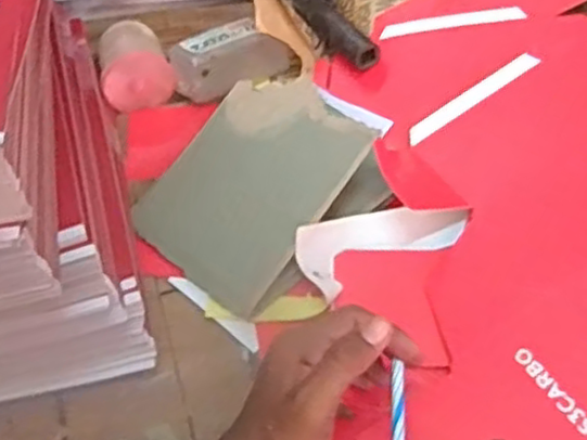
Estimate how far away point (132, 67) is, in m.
0.682
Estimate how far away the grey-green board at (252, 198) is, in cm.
59.4
